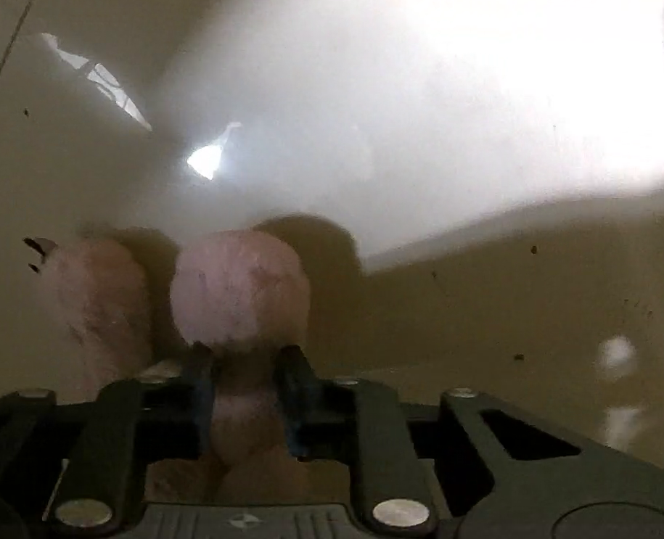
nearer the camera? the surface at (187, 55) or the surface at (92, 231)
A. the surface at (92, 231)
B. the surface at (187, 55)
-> B. the surface at (187, 55)
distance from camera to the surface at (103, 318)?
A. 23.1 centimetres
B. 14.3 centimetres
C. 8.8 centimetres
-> B. 14.3 centimetres
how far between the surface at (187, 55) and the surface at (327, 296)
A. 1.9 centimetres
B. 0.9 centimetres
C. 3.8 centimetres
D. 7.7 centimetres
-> D. 7.7 centimetres
